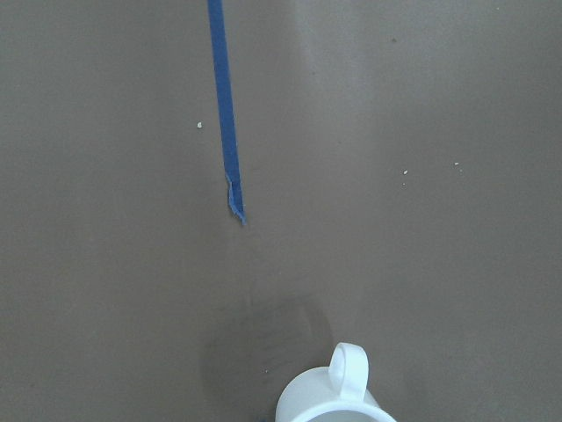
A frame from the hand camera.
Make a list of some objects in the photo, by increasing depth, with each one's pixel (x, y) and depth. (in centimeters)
1. white mug: [338, 392]; 21.6 cm
2. blue tape strip: [216, 17]; 26.7 cm

